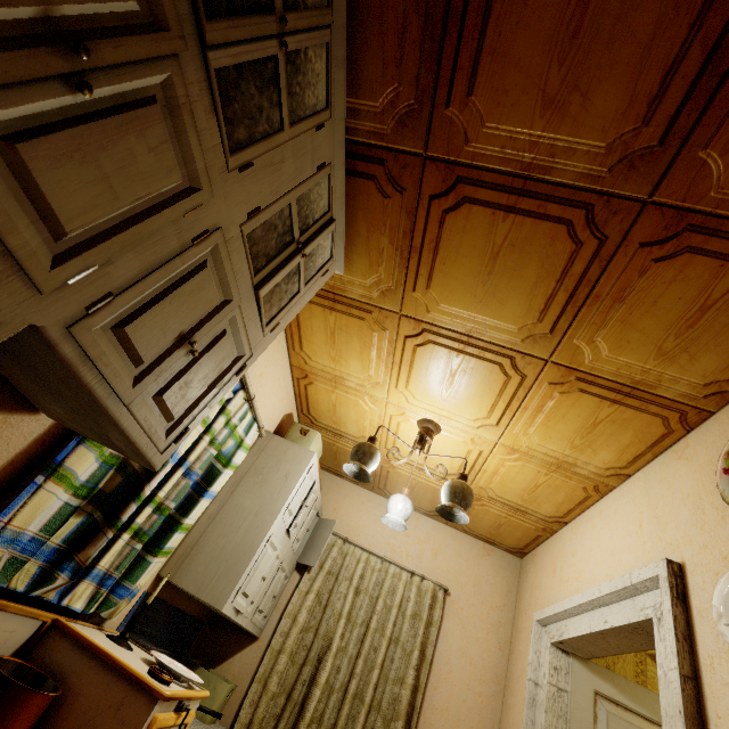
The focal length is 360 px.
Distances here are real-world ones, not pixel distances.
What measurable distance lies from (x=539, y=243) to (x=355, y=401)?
179 cm

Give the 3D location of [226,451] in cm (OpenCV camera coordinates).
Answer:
(-88, 55, 231)

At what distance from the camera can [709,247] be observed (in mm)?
1317

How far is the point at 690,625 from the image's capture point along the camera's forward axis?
1461 mm

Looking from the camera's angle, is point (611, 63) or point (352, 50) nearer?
point (611, 63)

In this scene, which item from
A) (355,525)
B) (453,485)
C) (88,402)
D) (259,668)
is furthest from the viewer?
(355,525)

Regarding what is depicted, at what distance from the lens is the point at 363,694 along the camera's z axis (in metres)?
2.80

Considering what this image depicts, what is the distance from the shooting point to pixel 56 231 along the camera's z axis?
0.66 meters

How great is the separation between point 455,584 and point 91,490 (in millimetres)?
3156

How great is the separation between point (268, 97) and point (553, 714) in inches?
136

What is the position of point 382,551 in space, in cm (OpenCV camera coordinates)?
(17, 184, 357)

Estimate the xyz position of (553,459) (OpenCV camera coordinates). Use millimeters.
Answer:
(1256, 633, 2428)

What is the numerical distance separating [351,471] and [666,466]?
175 centimetres

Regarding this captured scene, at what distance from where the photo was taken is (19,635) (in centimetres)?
140

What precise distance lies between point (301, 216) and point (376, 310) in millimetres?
847

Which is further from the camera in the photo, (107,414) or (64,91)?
(107,414)

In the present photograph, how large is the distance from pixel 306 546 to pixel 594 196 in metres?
3.45

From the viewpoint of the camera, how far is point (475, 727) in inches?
109

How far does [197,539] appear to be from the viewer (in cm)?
234

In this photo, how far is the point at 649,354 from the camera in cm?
167

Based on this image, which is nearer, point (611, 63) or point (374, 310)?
point (611, 63)

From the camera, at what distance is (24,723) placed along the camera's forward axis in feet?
3.92

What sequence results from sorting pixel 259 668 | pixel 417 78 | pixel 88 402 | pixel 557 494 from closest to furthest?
pixel 88 402
pixel 417 78
pixel 557 494
pixel 259 668
